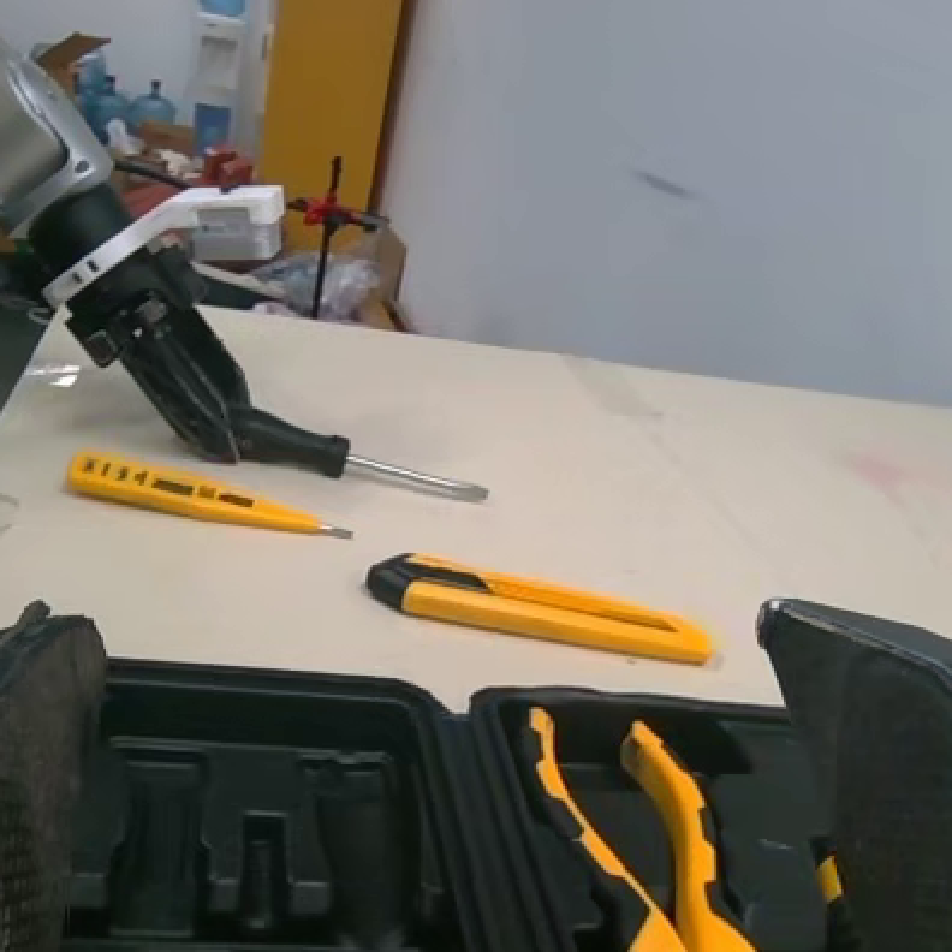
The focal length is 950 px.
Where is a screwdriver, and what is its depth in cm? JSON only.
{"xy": [99, 474], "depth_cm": 41.0}
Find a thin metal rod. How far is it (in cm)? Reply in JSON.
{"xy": [405, 474], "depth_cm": 48.4}
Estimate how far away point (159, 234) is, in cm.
43.2
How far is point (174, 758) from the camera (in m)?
0.269
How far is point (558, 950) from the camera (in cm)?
21.2
